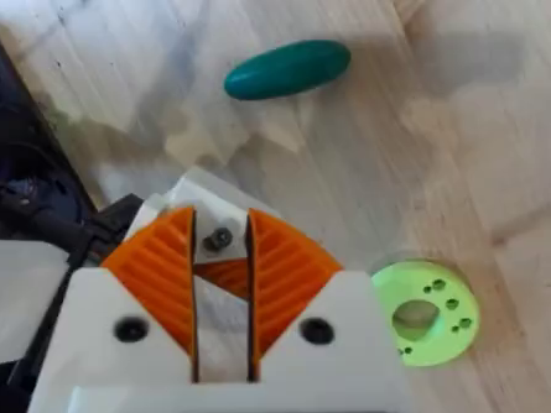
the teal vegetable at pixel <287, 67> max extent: 89 millimeters
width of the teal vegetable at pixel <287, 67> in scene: 33 millimeters
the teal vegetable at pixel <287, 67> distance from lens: 307 millimeters
